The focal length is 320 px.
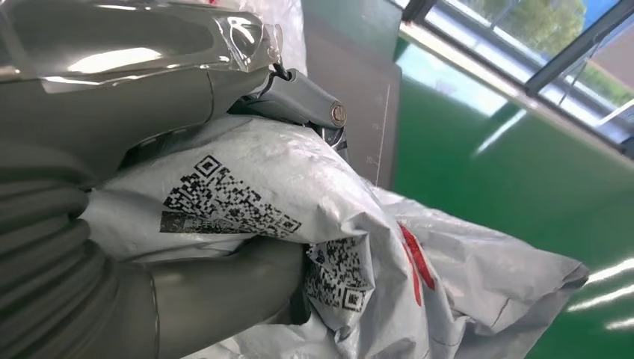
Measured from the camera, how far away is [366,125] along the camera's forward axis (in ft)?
0.964

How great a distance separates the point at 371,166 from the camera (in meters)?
0.265

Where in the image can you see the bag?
[314,225]

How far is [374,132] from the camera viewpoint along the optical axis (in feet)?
0.967
